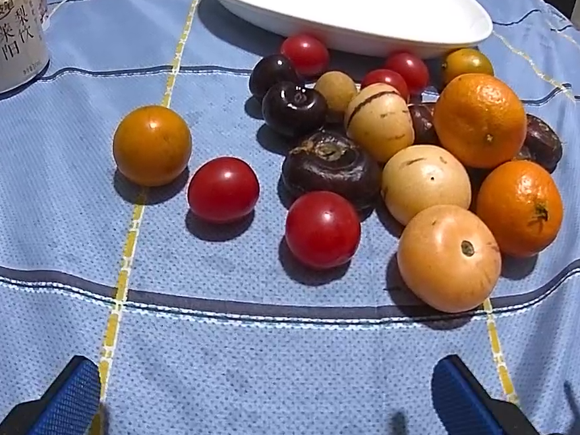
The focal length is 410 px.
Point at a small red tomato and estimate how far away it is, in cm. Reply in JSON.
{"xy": [225, 186], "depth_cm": 16.2}
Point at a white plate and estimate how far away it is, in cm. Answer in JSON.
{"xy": [375, 5], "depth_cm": 32.5}
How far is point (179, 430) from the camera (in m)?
0.128
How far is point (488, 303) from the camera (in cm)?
16.0
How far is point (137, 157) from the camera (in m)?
0.168
